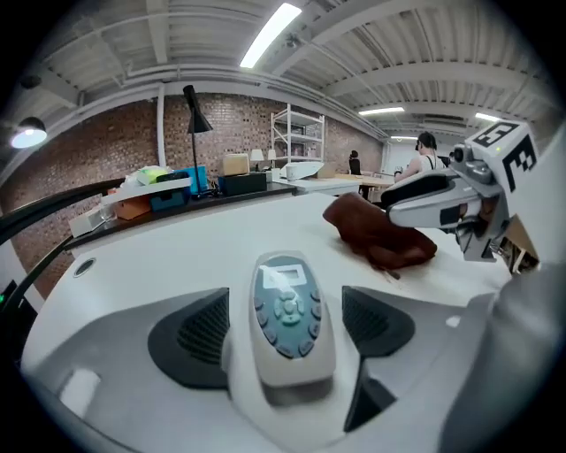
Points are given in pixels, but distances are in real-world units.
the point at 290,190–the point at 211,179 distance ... 2242 mm
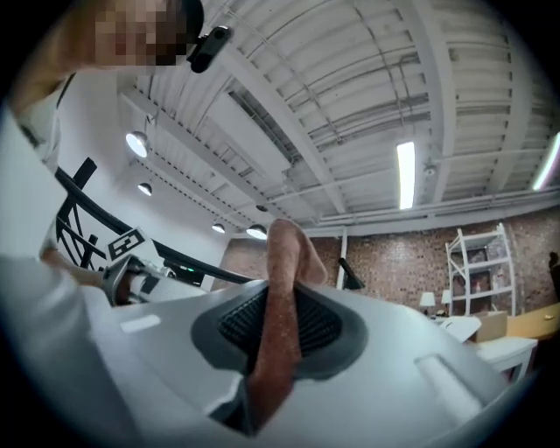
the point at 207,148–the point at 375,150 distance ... 3197 mm
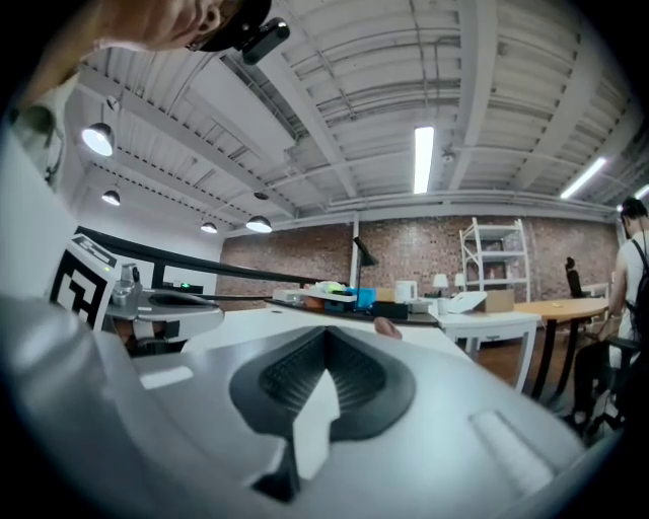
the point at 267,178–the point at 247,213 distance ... 2163 mm
